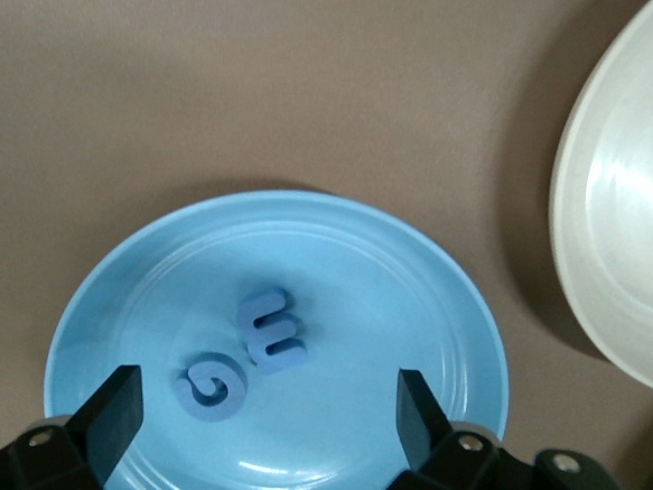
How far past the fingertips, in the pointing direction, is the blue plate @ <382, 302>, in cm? 3.3
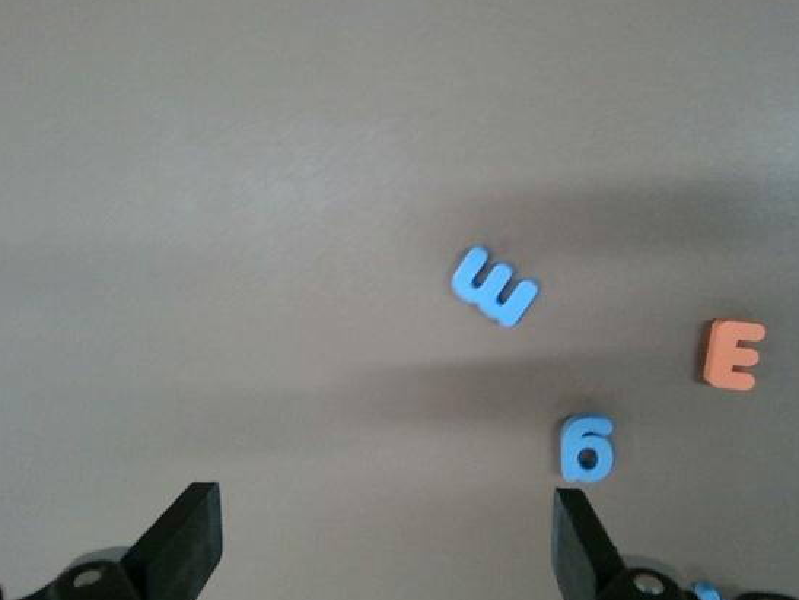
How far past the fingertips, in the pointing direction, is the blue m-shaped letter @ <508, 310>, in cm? 10.6
